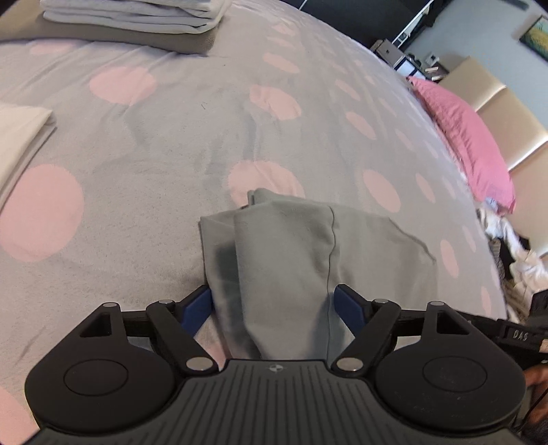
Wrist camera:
1. If you stretched a string from pixel 408,211 straight to pixel 443,314, how long would it be in centimetres? Use a full sentence.
From pixel 408,211 to pixel 443,314 it is 28.7 centimetres.
2. distance camera pixel 67,270
Answer in centimetres. Use a full sentence.
Judging by eye, pixel 67,270 is 10.9 centimetres from the camera.
3. Is the gap between the camera and pixel 136,250 smaller than 9.7 centimetres?
No.
4. how much behind pixel 443,314 is pixel 408,211
Answer in centimetres. Use a full sentence.
Behind pixel 443,314, at a greater camera distance, sits pixel 408,211, by 25.2 centimetres.
5. Find out if pixel 283,237 is farther than 34 centimetres from the camera
No.
6. Distance of pixel 433,314 from the lens in centimetres? Use a full sentence.
The distance between the camera and pixel 433,314 comes out to 7.9 centimetres.
7. need distance pixel 433,314 to pixel 67,270
Answer in centimetres. Use a full sentence.
Taking depth into account, pixel 433,314 and pixel 67,270 are 18.1 centimetres apart.
8. does pixel 209,345 exceed 20 centimetres in distance from the camera
No.
